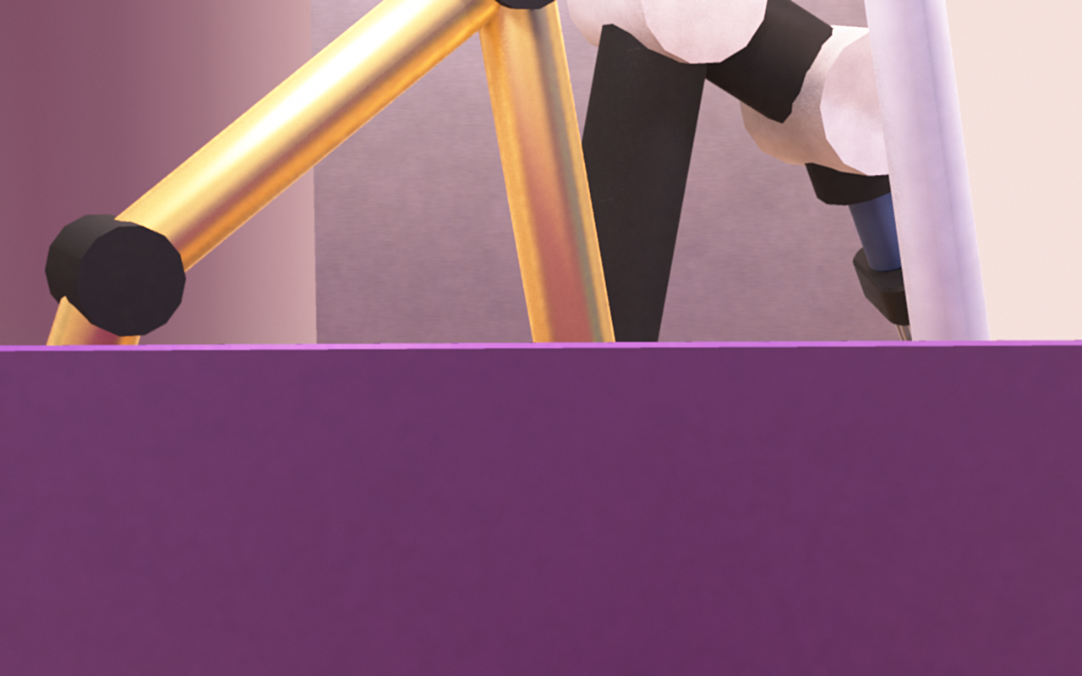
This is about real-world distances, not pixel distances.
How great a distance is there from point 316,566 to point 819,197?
0.83 metres

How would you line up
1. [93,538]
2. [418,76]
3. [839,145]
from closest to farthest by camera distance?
[93,538] → [418,76] → [839,145]

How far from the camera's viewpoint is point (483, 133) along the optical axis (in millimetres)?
3527

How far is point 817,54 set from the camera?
2521mm

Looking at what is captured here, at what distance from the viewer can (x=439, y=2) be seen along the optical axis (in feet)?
7.14

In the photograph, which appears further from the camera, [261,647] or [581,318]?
[581,318]

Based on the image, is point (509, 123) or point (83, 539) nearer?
point (83, 539)

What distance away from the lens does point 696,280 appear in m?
3.55

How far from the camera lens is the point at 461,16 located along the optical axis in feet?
7.16

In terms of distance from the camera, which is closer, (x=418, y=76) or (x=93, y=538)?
(x=93, y=538)

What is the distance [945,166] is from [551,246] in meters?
0.30

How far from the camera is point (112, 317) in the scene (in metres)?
2.09

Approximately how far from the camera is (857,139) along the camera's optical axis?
2.51 meters

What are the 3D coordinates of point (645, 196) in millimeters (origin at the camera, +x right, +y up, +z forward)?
(77, 104, 2491)

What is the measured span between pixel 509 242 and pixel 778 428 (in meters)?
1.70

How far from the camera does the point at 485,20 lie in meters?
2.20

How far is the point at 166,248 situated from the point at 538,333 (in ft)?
0.93

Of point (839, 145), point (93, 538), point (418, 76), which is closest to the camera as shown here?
point (93, 538)

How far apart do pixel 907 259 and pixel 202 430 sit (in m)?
0.68

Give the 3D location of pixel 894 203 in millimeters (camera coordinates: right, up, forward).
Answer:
(247, 94, 2366)

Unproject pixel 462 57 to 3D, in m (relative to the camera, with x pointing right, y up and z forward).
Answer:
(-0.081, 0.291, 3.516)

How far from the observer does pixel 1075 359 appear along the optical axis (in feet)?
6.08

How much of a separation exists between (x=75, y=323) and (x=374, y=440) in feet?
1.05
